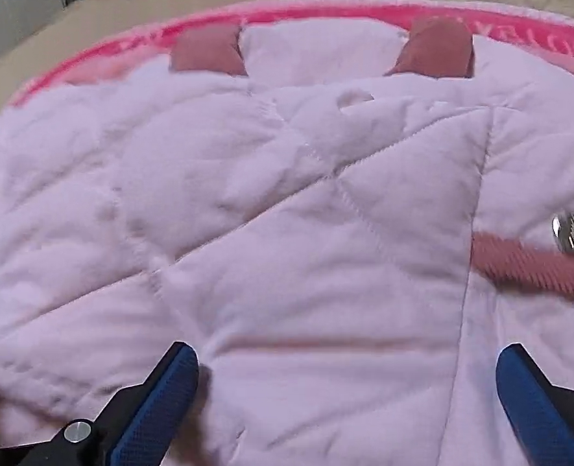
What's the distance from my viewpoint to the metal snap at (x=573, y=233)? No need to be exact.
10 centimetres
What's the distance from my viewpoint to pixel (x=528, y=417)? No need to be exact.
7 centimetres
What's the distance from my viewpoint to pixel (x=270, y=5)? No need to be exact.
47 centimetres
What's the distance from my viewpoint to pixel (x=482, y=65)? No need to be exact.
21 centimetres
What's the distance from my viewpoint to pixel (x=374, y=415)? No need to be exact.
9 centimetres
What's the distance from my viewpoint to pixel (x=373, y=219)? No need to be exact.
11 centimetres
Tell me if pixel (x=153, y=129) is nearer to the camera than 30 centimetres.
Yes
